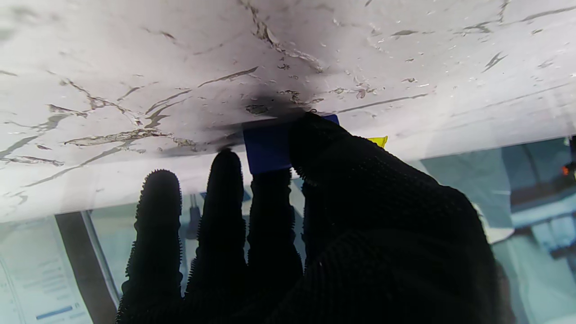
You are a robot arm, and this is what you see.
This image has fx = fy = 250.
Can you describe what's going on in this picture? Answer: Dark, ridged fingers are close to the camera, with a flat-sided blue piece at their tips and a bit of something yellow peeking out behind. They are up against a pale, veined surface that fills the top of the frame. The background beyond its edge is blurry, with what looks like a lit screen at the lower left.
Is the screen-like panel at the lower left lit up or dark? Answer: It looks lit up, with a pale, bright display.
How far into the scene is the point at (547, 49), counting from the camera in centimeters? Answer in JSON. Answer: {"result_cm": 8.4}
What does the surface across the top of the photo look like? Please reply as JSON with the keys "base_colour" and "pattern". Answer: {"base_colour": "white", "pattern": "marble-like with dark veins"}
